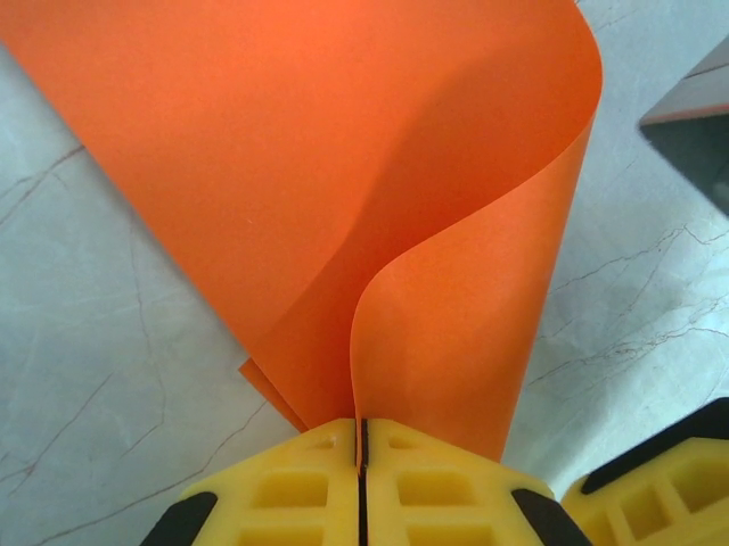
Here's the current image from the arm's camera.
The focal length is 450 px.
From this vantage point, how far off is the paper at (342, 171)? ~85 millimeters
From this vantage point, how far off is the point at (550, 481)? ~129 millimeters
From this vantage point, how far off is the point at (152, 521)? ~77 millimeters
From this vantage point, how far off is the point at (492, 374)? ~109 millimeters
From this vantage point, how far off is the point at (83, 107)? ~65 millimeters
